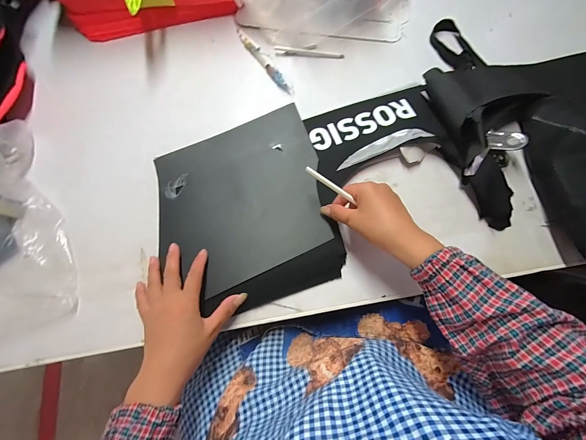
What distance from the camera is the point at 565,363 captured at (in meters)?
0.24

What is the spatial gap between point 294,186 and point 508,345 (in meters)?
0.31

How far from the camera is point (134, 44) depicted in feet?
1.88

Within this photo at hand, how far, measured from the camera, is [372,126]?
462mm

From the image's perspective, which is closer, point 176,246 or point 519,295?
point 519,295

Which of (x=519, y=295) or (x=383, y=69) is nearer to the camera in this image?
(x=519, y=295)

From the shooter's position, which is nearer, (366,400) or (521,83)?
(366,400)

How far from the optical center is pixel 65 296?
1.295ft

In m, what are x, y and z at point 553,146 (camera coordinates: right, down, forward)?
(0.373, -0.105, 0.403)

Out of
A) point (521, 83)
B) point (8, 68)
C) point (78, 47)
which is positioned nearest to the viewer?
point (521, 83)

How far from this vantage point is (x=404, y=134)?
449 mm

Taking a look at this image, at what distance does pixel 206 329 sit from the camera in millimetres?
345

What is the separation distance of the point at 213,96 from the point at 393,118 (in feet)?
1.06

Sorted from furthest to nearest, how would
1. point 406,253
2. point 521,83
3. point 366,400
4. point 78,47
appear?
point 78,47
point 521,83
point 406,253
point 366,400

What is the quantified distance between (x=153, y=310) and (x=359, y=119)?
16.41 inches

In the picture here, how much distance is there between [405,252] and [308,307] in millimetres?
155

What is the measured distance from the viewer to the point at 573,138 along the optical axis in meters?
0.39

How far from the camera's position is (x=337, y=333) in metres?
0.43

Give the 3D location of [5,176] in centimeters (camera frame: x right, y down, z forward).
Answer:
(-43.6, -6.7, 42.7)

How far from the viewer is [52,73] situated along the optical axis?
54.4cm

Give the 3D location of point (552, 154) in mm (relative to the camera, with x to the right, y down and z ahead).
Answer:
(368, -93, 400)

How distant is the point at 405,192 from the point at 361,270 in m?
0.15

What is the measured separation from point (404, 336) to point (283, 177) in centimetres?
29.2
